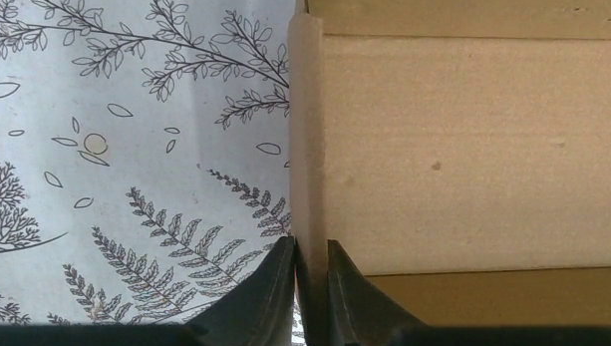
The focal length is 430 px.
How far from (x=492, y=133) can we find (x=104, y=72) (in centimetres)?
13.4

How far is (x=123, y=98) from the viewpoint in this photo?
0.146 metres

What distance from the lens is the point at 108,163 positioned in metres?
0.149

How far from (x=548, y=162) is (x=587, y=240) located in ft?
0.127

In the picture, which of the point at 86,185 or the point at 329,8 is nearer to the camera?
the point at 329,8

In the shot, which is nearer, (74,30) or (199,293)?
(74,30)

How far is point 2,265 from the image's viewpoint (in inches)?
5.96

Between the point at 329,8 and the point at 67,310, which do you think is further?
the point at 67,310

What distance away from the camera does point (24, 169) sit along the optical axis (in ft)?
0.479

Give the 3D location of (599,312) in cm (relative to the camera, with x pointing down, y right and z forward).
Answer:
(5.0, 10.6, 14.7)

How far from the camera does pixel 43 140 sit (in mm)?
145

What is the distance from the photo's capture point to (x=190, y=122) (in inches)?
5.90

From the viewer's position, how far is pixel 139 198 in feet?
0.502

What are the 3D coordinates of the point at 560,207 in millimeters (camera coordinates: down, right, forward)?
(13, 98, 160)

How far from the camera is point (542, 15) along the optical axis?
13.3 centimetres

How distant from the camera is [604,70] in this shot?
0.150m

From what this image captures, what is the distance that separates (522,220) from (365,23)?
95 mm

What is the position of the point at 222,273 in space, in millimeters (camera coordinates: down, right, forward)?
(39, -31, 163)

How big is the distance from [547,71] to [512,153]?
30 mm

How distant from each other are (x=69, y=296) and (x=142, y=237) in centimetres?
3.5

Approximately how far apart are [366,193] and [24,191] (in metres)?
0.118
